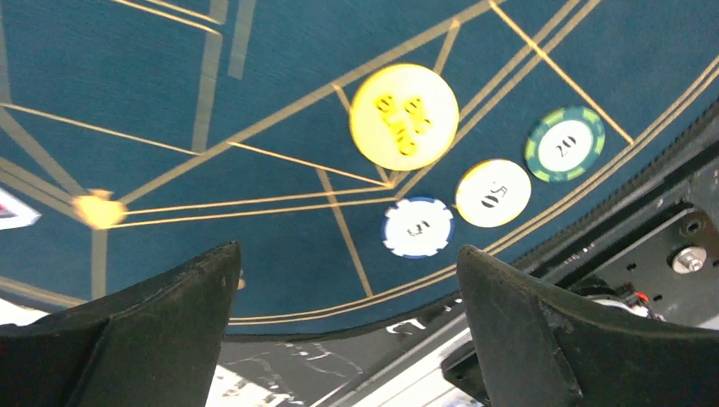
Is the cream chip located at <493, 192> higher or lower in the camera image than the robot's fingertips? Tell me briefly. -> In the camera image, the cream chip located at <493, 192> appears higher than the robot's fingertips.
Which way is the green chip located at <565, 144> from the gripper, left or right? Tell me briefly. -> Right, no doubt.
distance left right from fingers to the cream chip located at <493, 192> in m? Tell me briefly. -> About 0.079 metres to the right, I think.
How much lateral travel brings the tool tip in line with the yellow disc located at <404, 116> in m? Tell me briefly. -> About 0.027 metres to the right.
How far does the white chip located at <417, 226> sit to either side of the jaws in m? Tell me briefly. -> For the white chip located at <417, 226>: 0.039 metres to the right.
